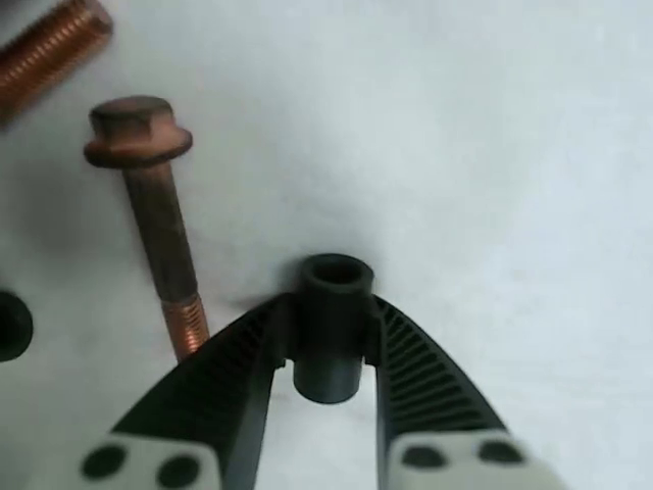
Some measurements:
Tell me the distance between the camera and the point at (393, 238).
Roughly 10.9 centimeters from the viewpoint.
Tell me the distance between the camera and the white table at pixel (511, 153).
Roughly 9.9 centimeters from the viewpoint.
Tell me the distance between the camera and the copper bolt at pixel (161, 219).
Roughly 10.0 centimeters from the viewpoint.
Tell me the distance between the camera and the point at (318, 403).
Roughly 12.4 centimeters from the viewpoint.
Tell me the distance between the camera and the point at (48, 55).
Roughly 8.5 centimeters from the viewpoint.
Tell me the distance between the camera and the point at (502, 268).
Roughly 11.2 centimeters from the viewpoint.
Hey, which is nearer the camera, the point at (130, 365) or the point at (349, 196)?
Pretty sure it's the point at (349, 196).
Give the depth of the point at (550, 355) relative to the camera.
Looks like 12.3 centimeters.
